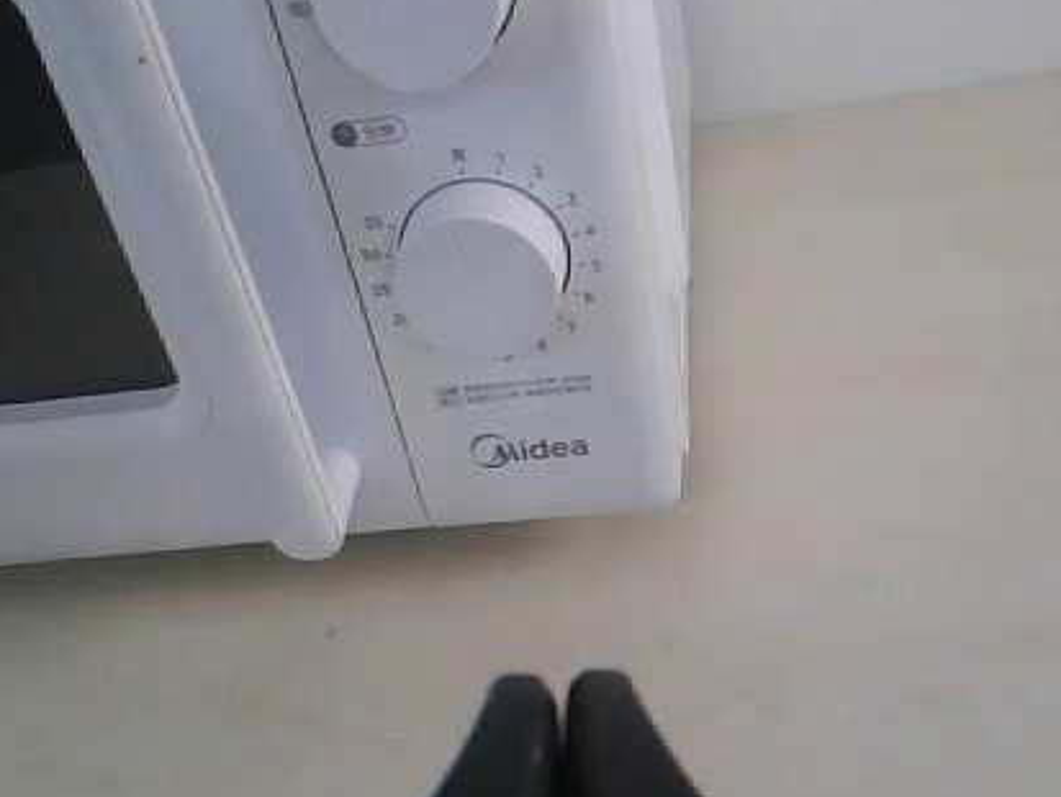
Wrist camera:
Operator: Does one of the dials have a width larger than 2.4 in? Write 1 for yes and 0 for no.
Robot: 0
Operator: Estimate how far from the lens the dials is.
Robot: 12.9 in
